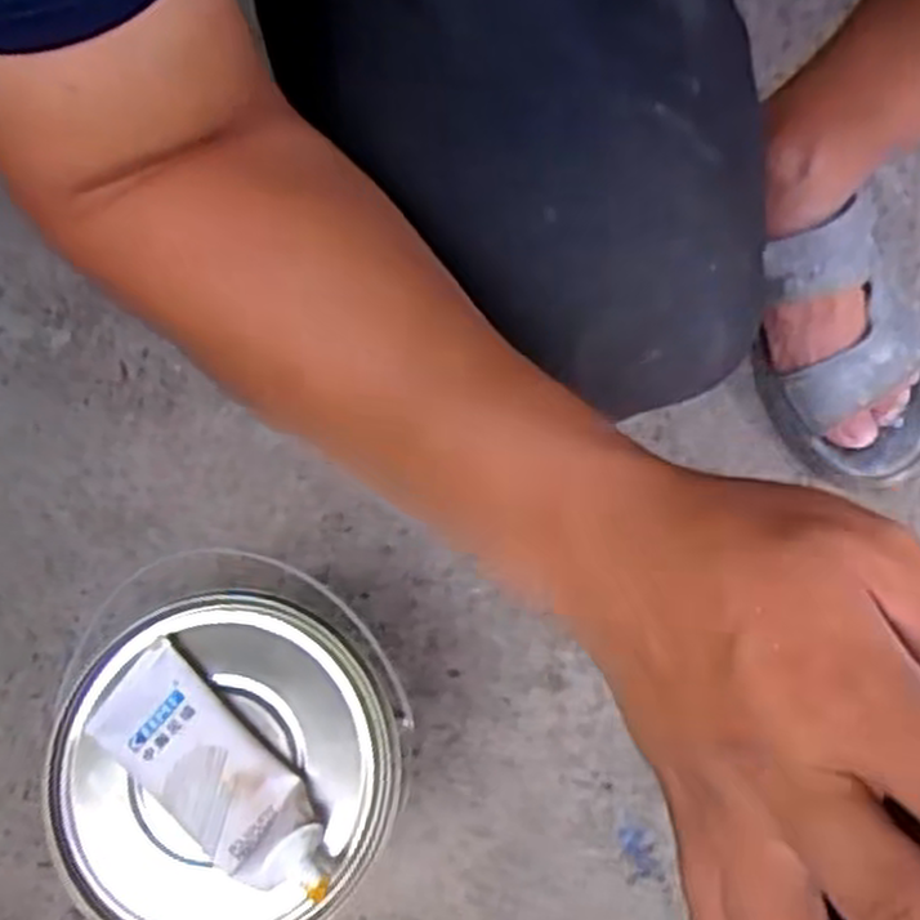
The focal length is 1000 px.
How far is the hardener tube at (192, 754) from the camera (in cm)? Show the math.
Edge pixels: (119, 679), (328, 890)
Physical span ≈ 12.6 cm
Apparent span = sqrt((328 - 119)^2 + (890 - 679)^2) = 297 px
Distance from the camera = focal length * physical span / apparent span = 1000 * 12.6 / 297 = 42.4 cm
